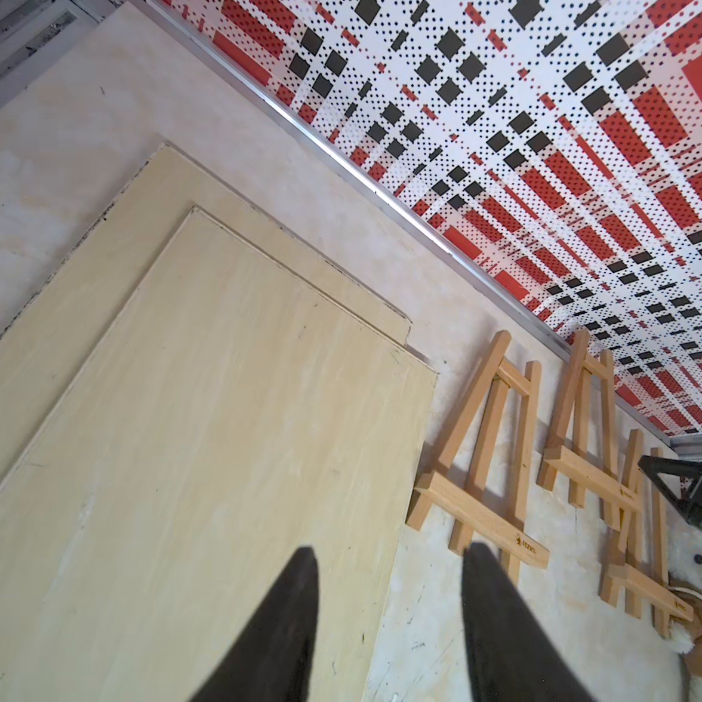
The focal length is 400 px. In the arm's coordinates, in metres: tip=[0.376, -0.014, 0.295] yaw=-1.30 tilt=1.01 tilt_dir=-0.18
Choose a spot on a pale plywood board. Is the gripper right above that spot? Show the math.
Pale plywood board: pixel (229, 439)
Going straight down, the gripper lands at: (182, 537)
Gap right in the picture ≈ 0.023 m
Gap up in the picture ≈ 0.067 m
Picture right, in the arm's axes = (cos(yaw), sin(yaw)) = (cos(-1.30), sin(-1.30)) = (0.267, -0.964)
Picture up, in the arm's axes = (-sin(yaw), cos(yaw)) = (0.964, 0.267)
Move = gap right × picture right + gap up × picture up = 0.023 × (0.267, -0.964) + 0.067 × (0.964, 0.267) = (0.071, -0.004) m
New position = tip + move = (0.376, -0.014) + (0.071, -0.004) = (0.447, -0.018) m
Distance to move = √(0.071² + (-0.004)²) = 0.071 m
Lined up (within 0.02 m)? 0.071 ≥ 0.02, so no
